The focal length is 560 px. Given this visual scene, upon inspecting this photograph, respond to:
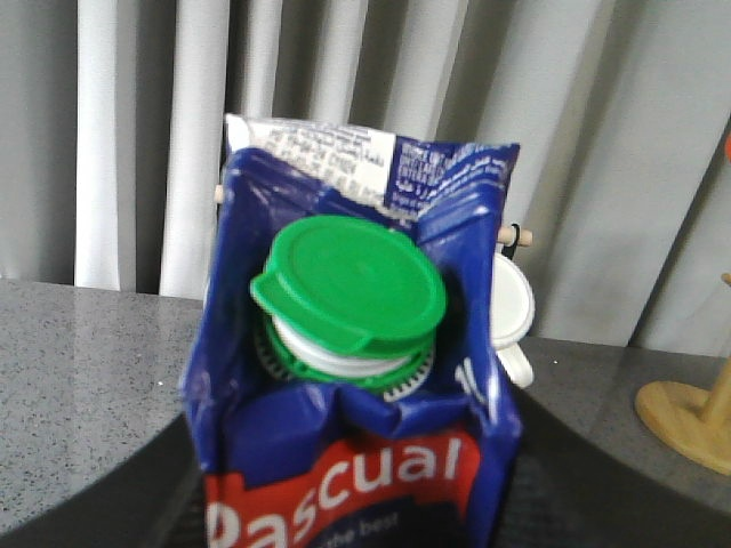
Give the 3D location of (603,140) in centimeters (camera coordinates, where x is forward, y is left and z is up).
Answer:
(58.6, -24.7, 11.2)

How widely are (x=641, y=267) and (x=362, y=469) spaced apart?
0.62 metres

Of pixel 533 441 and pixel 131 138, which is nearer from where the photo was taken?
pixel 533 441

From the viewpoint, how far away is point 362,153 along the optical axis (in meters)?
0.10

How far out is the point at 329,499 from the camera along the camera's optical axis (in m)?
0.08

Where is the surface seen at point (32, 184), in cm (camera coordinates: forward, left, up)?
(54.0, 31.9, 6.2)

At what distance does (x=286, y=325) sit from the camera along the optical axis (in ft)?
0.26

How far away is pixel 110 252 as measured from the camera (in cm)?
55.7

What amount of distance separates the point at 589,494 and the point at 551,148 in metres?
0.53

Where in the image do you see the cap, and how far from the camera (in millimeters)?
[348,285], 83 millimeters

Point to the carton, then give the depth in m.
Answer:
(354, 457), 0.081 m

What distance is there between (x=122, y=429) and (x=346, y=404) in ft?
1.27

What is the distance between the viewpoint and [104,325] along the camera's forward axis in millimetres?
517

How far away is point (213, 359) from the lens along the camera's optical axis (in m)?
0.07

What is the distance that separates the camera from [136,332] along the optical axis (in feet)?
1.70

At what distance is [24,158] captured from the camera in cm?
52.7

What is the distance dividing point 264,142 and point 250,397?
0.04 meters

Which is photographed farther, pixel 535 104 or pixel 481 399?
pixel 535 104
